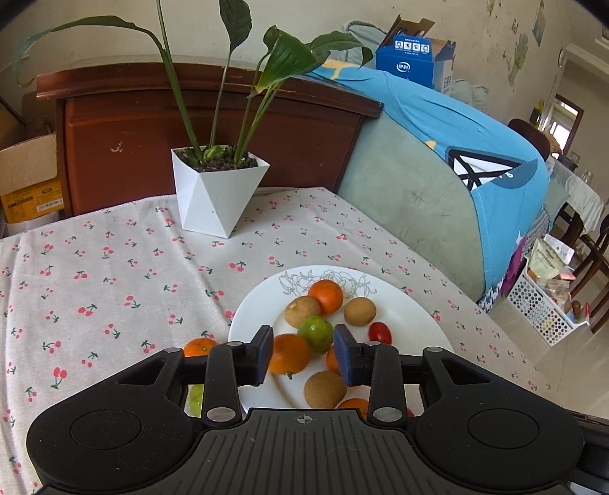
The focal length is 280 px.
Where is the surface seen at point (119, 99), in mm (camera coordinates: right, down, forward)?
(-188, -165, 205)

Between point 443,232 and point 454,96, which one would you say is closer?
point 443,232

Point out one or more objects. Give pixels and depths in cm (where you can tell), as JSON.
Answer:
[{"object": "orange", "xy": [287, 353], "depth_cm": 17.6}, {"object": "dark wooden headboard", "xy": [152, 125], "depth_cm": 25.1}, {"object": "leafy plant", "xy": [216, 194], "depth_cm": 26.2}, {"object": "green fruit", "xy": [196, 398]}, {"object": "white plate", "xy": [411, 320], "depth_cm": 26.4}]

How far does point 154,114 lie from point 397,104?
0.358 metres

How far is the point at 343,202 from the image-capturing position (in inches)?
18.04

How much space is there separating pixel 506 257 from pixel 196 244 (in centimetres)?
40.1

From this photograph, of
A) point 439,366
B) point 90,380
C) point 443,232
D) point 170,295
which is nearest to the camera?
point 439,366

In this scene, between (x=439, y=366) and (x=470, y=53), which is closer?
(x=439, y=366)

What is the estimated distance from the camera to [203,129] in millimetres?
288

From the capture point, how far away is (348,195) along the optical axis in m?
0.516

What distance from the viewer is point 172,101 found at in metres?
0.244

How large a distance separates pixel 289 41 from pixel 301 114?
26.7 cm

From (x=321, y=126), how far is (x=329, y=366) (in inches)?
13.54

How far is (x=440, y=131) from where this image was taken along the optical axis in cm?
35.1

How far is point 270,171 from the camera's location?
40.4 centimetres

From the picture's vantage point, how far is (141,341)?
0.181 meters

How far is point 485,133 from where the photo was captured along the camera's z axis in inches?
11.96

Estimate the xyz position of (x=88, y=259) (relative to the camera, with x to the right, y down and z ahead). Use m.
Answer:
(-0.212, -0.004, 0.218)
